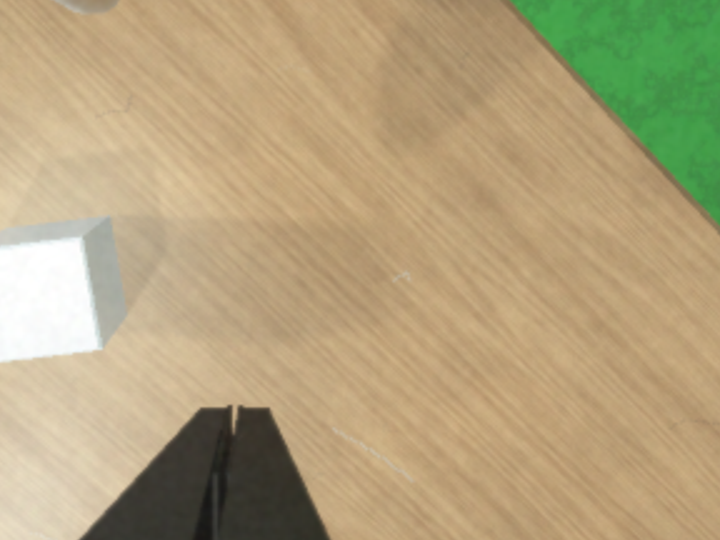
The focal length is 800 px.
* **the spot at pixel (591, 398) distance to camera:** 211 mm
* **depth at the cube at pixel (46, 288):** 169 mm
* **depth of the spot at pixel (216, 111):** 186 mm
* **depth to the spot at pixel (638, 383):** 210 mm
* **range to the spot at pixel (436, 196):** 195 mm
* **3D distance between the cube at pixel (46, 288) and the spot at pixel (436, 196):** 91 mm
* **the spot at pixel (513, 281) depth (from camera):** 201 mm
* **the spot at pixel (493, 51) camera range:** 186 mm
